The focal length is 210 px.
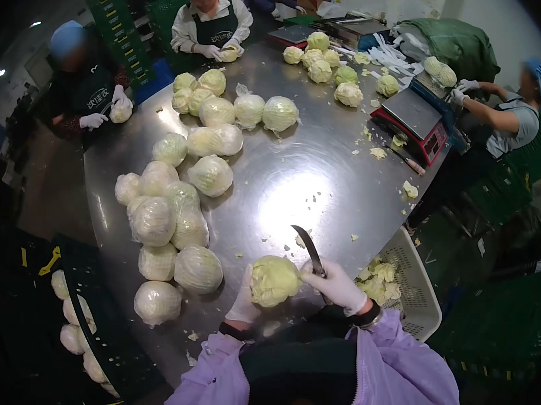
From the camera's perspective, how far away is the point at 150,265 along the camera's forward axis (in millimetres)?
471

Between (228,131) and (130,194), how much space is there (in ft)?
1.302

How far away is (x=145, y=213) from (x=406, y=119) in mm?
919

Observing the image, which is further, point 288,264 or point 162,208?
point 162,208

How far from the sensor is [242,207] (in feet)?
2.147

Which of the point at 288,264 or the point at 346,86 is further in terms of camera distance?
the point at 346,86

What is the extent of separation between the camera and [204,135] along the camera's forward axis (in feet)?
2.153

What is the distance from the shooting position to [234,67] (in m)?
0.993

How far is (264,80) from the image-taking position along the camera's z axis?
1.086 meters

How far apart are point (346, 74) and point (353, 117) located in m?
0.230

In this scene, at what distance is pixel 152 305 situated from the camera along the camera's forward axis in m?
0.420

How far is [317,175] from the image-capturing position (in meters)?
0.678

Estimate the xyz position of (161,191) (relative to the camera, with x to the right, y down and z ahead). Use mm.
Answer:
(-343, -35, 591)

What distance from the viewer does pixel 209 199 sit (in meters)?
0.676

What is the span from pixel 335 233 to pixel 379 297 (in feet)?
2.153

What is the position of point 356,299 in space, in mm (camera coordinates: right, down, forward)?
(149, 168, 309)

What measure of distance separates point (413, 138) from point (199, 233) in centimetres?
82.6

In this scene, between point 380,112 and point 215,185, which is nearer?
point 215,185

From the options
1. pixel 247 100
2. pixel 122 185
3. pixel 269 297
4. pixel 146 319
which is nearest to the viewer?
pixel 269 297

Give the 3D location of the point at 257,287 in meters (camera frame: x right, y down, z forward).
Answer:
(-0.026, 0.167, 0.383)

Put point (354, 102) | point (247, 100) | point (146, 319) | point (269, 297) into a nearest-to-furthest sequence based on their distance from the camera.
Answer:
point (269, 297), point (146, 319), point (247, 100), point (354, 102)

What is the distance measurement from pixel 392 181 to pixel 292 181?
1.184 feet

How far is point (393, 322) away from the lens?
292 millimetres
